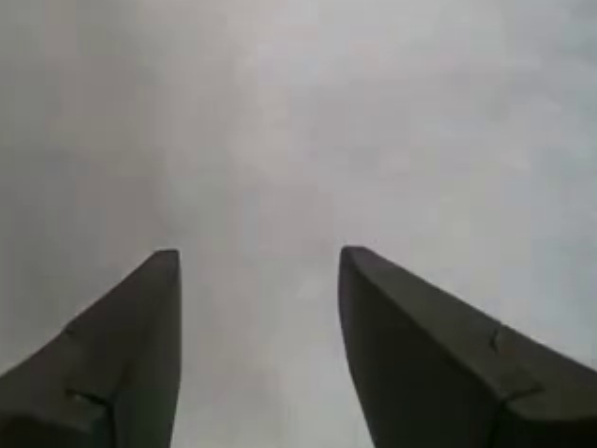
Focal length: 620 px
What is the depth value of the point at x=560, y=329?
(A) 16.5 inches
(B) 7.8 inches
(B) 7.8 inches
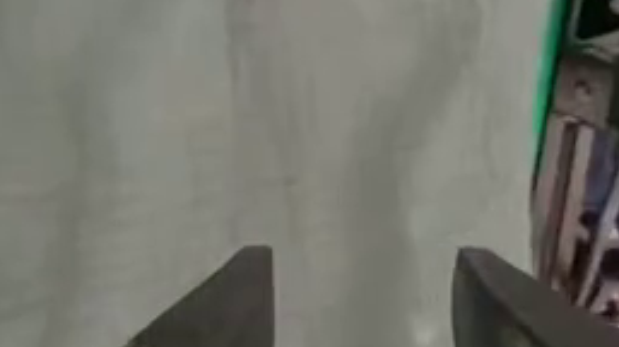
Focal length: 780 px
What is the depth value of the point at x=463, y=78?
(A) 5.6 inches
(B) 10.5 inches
(B) 10.5 inches
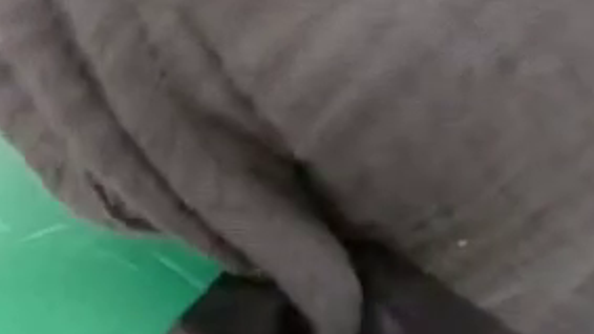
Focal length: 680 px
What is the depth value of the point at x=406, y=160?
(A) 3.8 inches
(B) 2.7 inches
(A) 3.8 inches
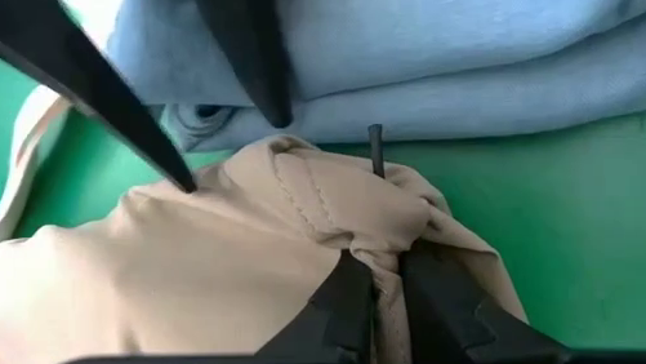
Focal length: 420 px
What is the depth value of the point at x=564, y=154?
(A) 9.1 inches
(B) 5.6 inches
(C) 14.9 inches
(B) 5.6 inches
